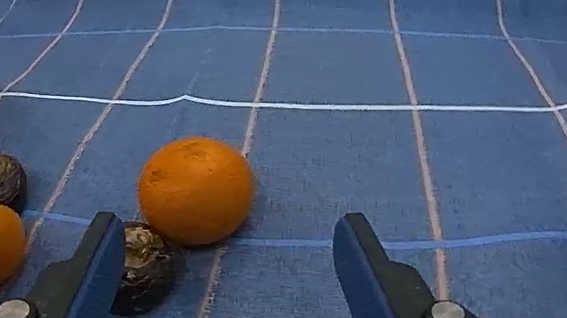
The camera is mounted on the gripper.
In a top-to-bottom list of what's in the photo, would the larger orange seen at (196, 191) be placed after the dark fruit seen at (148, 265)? No
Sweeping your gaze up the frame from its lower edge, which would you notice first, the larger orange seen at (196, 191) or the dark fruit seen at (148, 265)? The dark fruit
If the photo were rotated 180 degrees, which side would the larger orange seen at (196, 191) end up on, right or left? Right
